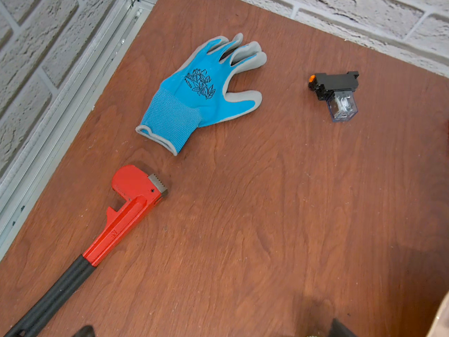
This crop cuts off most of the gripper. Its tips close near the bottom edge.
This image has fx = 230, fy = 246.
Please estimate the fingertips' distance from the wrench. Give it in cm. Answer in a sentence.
I estimate 21.1 cm.
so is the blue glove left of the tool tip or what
Yes.
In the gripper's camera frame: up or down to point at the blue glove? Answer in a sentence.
Shift up, then it points at the blue glove.
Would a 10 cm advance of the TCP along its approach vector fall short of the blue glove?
Yes.
